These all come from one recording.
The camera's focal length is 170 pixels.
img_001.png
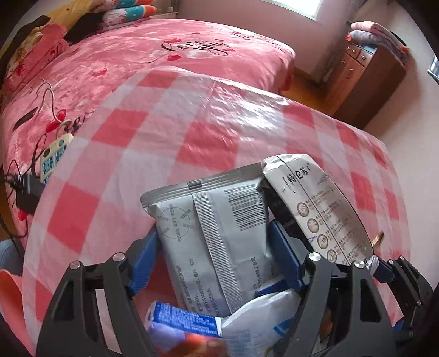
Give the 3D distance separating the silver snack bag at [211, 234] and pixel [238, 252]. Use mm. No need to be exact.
21
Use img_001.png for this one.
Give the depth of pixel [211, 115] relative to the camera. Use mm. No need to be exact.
189
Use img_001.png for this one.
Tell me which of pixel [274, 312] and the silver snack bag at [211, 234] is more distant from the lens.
silver snack bag at [211, 234]
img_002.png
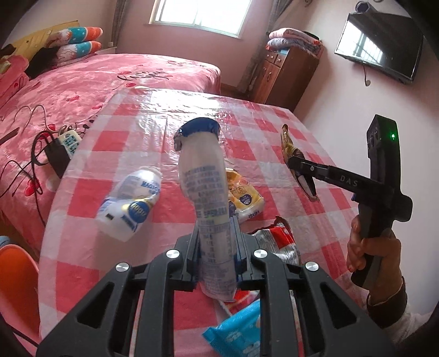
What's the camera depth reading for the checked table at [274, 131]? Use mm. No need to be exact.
395
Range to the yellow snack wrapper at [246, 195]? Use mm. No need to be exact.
214
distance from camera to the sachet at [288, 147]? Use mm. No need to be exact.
238
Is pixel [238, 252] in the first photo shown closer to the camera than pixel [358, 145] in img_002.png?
yes
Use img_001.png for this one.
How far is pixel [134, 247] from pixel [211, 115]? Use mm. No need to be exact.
163
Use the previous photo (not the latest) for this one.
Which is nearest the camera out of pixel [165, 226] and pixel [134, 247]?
pixel [134, 247]
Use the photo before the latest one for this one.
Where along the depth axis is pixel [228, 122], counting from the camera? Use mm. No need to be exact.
187
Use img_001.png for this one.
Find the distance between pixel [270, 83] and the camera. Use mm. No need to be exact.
524
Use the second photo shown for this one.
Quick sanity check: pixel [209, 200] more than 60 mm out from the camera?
yes
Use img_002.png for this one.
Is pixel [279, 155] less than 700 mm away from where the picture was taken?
yes
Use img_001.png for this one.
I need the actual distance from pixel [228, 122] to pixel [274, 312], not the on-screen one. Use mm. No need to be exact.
182
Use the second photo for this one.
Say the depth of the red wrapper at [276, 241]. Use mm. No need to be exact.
164
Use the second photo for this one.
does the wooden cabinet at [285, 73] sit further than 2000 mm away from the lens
no
